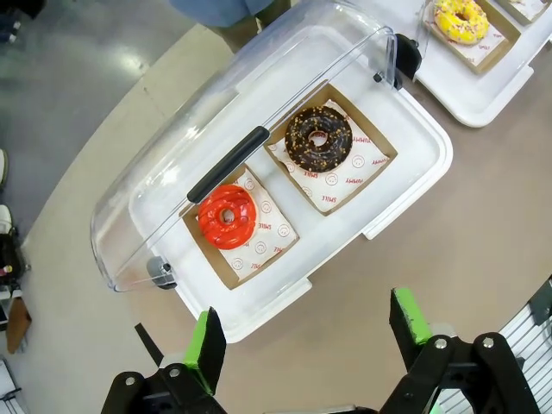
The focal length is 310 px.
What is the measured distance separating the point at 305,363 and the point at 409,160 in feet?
1.10

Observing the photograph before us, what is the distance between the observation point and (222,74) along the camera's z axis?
28.9cm

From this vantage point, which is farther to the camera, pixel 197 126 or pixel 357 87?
pixel 357 87

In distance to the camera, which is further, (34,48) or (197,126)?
(34,48)

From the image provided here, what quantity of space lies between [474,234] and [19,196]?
2760mm

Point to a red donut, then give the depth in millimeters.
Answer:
(228,215), 454 millimeters

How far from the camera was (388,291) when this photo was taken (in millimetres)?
416

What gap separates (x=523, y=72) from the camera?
34.4cm

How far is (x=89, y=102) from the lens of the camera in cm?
167.8

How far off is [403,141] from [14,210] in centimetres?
274.5

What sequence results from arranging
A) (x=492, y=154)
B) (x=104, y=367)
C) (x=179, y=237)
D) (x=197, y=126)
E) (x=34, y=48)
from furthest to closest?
(x=34, y=48)
(x=104, y=367)
(x=179, y=237)
(x=492, y=154)
(x=197, y=126)

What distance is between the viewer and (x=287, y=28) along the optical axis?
278 millimetres

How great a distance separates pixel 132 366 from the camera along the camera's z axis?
60.97 inches

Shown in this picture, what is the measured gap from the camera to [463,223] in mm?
391

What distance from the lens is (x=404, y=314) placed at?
108 mm

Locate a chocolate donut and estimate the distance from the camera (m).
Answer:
(317,137), 0.415 m

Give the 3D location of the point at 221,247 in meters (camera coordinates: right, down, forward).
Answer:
(-0.078, 0.051, 0.444)

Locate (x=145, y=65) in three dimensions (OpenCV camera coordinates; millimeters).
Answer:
(-751, -845, 1563)

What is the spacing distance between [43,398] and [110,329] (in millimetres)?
1493
